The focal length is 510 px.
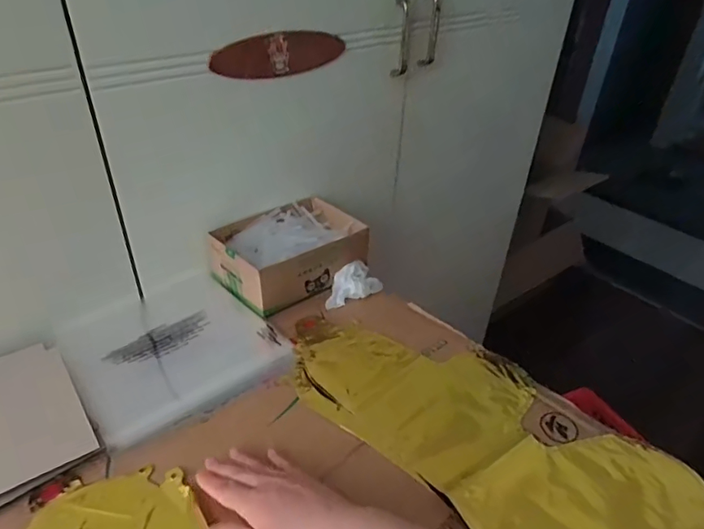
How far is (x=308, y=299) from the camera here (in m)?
0.685

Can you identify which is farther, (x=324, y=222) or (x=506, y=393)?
(x=324, y=222)

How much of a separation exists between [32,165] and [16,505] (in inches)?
15.68

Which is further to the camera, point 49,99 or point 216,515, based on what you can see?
point 49,99

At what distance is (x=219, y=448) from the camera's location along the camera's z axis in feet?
1.589

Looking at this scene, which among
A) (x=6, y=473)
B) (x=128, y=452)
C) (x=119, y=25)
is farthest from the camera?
(x=119, y=25)

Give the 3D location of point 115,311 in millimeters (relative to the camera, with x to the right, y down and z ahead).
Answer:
(-319, 64, 684)

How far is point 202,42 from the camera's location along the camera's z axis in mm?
711

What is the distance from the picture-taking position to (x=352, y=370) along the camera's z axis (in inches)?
21.97

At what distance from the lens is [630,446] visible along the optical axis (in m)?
0.503

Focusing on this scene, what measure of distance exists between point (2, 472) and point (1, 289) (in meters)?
0.210

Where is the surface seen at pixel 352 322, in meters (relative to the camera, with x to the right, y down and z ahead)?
(0.001, 0.074, 0.638)

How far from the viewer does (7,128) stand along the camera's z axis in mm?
607

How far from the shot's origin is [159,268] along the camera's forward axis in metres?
0.700

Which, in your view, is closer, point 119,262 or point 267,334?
point 267,334

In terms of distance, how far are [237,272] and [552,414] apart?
399 mm

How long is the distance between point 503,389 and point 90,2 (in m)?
0.694

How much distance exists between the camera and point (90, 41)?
26.78 inches

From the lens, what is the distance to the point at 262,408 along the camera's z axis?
1.711ft

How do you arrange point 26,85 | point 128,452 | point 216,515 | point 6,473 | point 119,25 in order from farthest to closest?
point 119,25
point 26,85
point 6,473
point 128,452
point 216,515

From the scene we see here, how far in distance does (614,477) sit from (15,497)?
544 mm

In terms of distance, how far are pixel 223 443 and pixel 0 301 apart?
33.9 cm

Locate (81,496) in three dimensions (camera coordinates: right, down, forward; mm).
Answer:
(-233, 201, 430)
